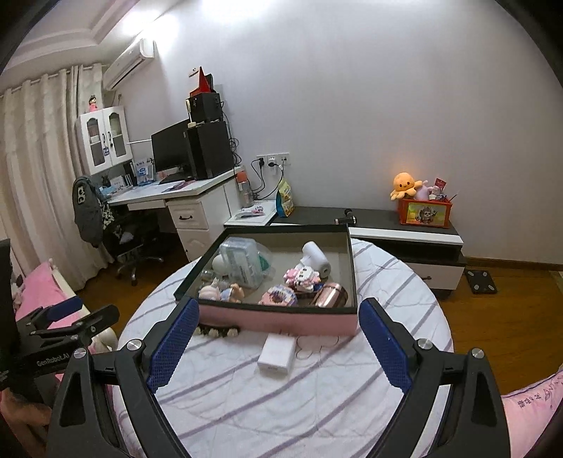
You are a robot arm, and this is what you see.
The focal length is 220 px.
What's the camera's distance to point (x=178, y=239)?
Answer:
approx. 224.5 cm
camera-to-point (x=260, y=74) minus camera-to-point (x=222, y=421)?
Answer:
approx. 95.1 cm
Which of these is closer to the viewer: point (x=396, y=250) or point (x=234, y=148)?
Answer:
point (x=396, y=250)
